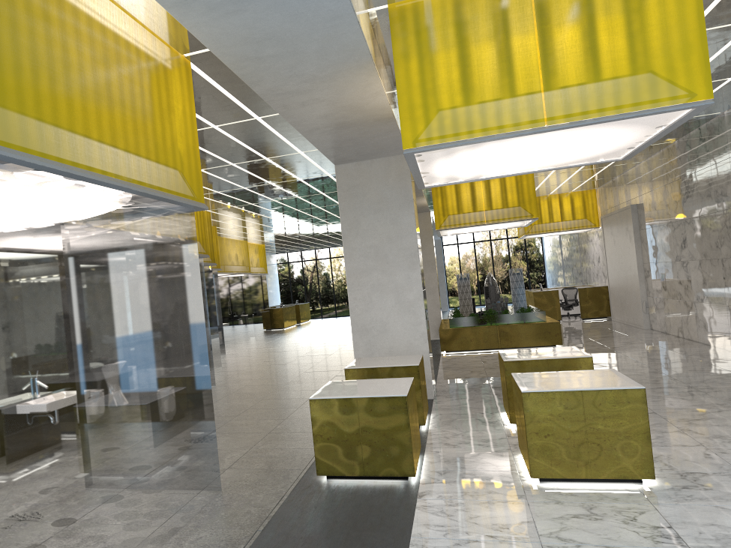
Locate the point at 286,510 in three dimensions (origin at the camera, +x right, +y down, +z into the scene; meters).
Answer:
(-0.95, 2.85, 7.64)

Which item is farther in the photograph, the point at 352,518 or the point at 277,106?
the point at 277,106

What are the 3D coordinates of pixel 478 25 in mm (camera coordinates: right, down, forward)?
(1241, -2826, 7878)

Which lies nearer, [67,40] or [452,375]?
[67,40]

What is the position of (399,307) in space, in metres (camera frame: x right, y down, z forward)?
(0.70, 0.75, 14.65)

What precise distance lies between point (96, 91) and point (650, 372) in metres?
14.4

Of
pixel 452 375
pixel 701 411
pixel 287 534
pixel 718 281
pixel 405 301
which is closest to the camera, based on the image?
pixel 287 534

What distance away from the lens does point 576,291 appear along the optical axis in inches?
1334

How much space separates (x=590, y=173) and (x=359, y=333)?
49.9ft

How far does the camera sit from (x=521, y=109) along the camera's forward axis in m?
7.82

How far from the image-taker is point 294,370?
825 inches

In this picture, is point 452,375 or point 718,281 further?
point 718,281

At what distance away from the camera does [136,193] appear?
21.8 ft

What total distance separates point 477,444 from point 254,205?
49.7 feet

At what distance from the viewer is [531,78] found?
25.6ft

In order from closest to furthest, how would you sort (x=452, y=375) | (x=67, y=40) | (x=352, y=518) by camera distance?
(x=67, y=40) → (x=352, y=518) → (x=452, y=375)

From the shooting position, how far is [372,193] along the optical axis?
1473 cm

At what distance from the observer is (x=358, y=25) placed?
7.03 metres

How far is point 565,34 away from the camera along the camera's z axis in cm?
777

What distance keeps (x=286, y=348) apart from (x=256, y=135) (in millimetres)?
17072

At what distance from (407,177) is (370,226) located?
4.32 feet

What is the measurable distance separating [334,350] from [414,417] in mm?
17501

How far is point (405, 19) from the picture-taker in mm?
7979
